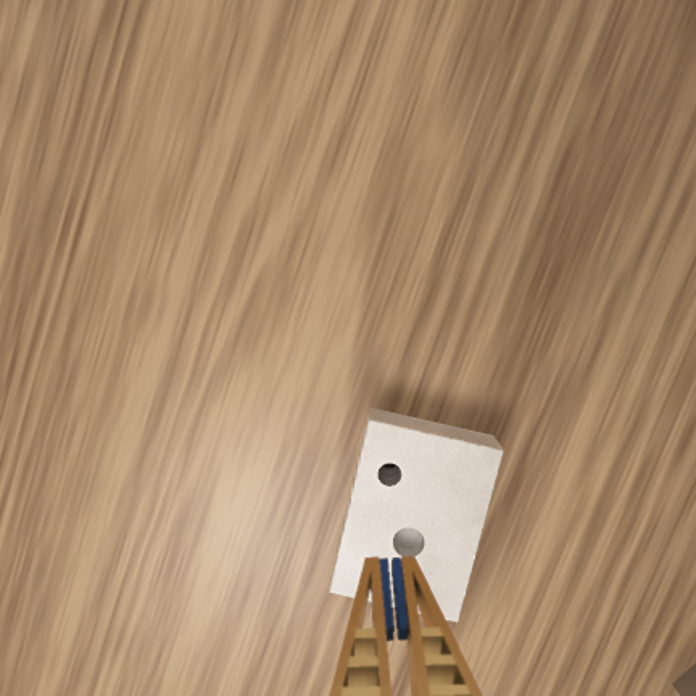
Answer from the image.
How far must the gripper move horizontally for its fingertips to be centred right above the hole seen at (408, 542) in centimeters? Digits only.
5.6
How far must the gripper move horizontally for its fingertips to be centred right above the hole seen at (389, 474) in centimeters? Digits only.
2.5
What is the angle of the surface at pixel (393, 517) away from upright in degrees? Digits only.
90
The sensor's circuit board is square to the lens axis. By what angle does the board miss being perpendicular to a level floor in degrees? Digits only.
84
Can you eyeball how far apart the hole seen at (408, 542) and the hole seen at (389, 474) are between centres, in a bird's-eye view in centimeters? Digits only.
3.1
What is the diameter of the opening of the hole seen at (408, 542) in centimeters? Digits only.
1.3
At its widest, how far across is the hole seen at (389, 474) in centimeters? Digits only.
1.0
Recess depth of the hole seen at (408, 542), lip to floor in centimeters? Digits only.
1.0
